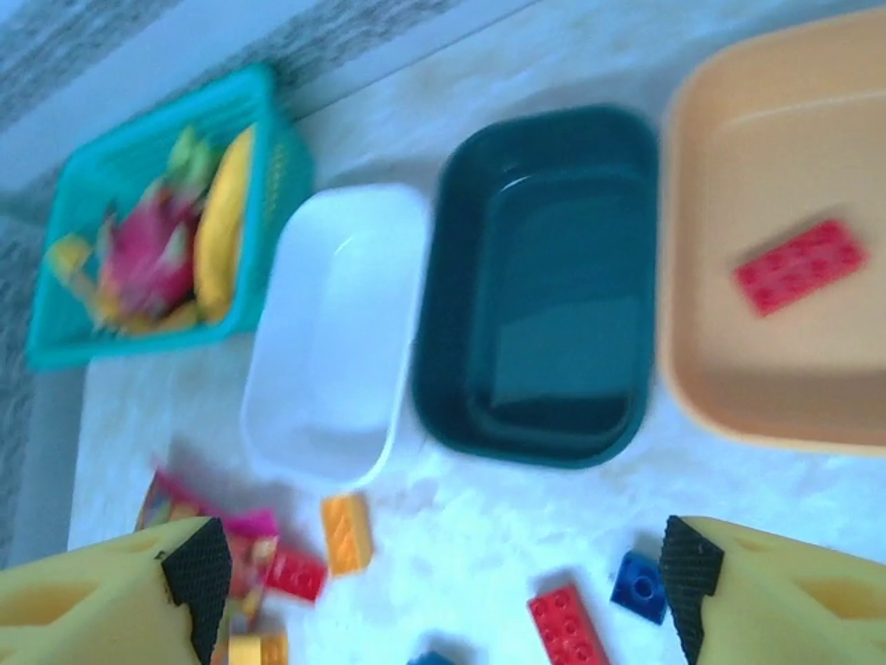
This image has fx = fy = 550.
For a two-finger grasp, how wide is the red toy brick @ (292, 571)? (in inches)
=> My estimate is 1.8 inches.
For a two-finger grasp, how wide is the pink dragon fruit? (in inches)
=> Maybe 3.9 inches.
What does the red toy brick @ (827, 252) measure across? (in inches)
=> Around 1.3 inches, I'd say.
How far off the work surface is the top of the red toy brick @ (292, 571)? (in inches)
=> It reaches 1.0 inches.
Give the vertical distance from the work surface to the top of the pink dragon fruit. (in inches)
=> Its top is 3.9 inches up.
